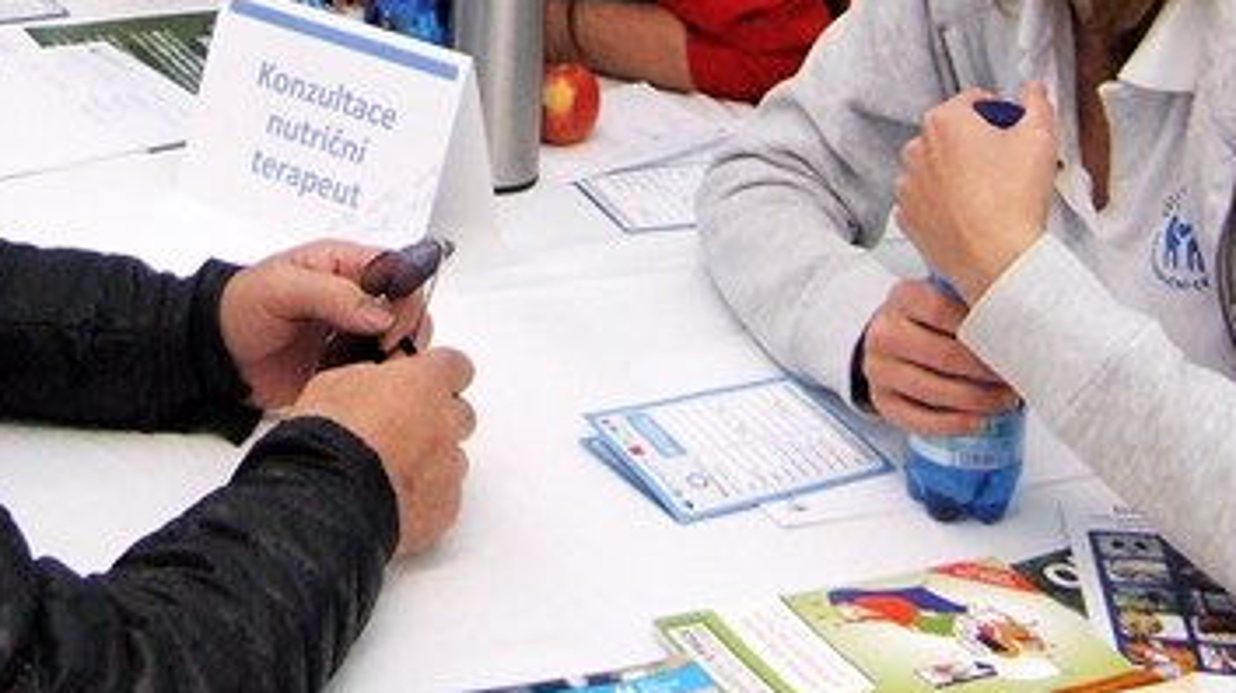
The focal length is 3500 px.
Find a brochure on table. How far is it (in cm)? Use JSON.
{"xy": [894, 652], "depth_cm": 162.0}
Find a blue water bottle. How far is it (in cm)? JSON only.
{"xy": [978, 449], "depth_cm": 173.3}
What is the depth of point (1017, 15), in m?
1.936
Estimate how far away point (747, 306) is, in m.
1.926
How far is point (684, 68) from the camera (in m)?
2.326
